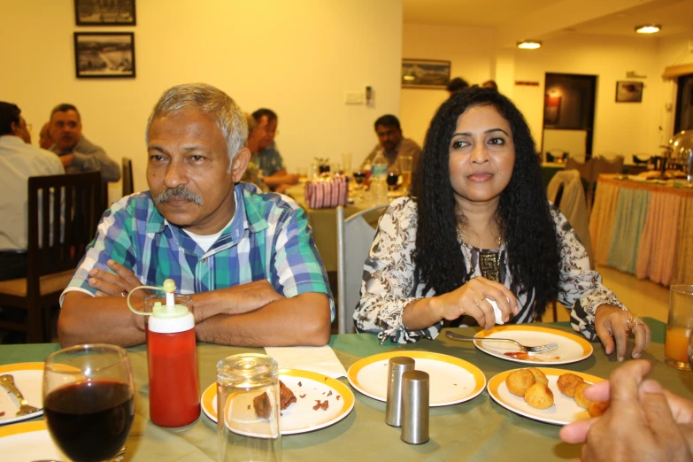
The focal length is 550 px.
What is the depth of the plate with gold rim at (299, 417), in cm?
102.6
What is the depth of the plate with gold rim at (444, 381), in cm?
116.6
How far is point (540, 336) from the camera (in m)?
1.396
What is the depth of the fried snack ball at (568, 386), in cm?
109.5
